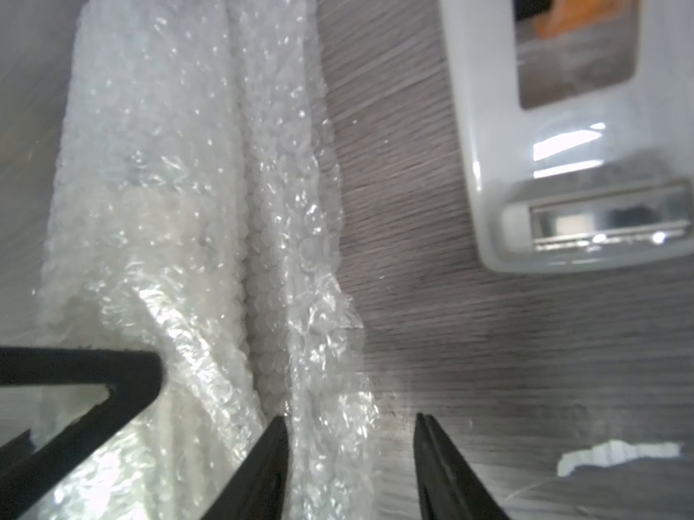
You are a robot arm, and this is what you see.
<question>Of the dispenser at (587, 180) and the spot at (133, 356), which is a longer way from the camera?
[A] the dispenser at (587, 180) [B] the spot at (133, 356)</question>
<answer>B</answer>
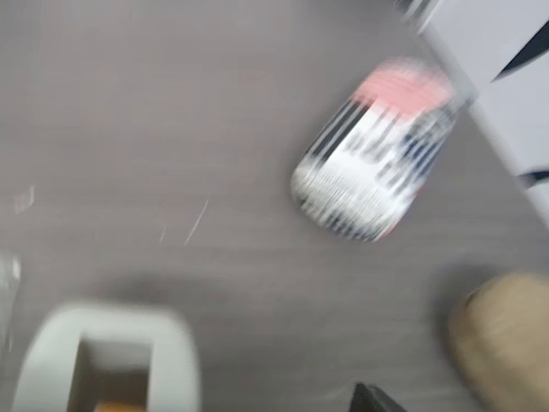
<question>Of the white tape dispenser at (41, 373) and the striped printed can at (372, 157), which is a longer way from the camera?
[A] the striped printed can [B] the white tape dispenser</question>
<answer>A</answer>
